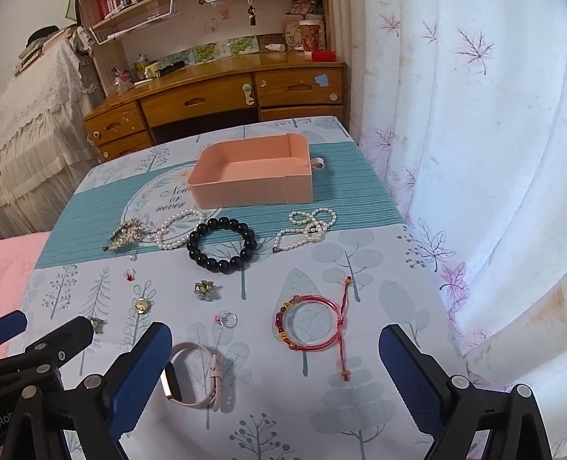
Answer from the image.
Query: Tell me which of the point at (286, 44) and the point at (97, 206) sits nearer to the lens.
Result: the point at (97, 206)
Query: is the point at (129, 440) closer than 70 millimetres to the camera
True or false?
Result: false
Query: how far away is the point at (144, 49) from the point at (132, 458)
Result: 1778 millimetres
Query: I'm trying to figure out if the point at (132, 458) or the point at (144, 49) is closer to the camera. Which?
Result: the point at (132, 458)
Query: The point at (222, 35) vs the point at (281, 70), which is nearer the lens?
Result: the point at (281, 70)
